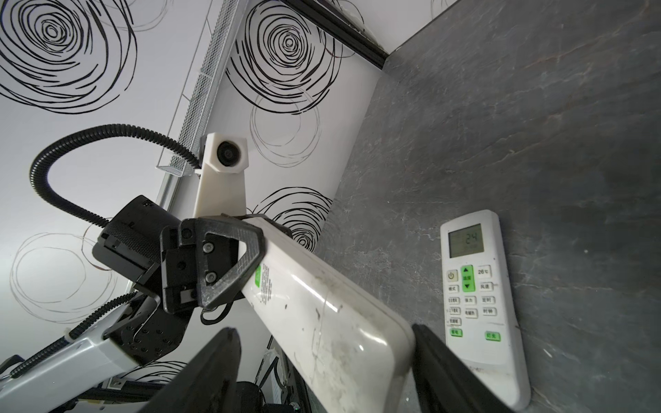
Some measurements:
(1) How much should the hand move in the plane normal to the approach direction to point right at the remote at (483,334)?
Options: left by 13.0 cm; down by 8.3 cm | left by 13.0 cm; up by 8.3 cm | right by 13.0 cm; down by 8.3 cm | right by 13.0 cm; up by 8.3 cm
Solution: right by 13.0 cm; down by 8.3 cm
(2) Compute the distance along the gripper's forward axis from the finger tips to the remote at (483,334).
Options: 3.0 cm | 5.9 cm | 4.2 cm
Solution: 5.9 cm
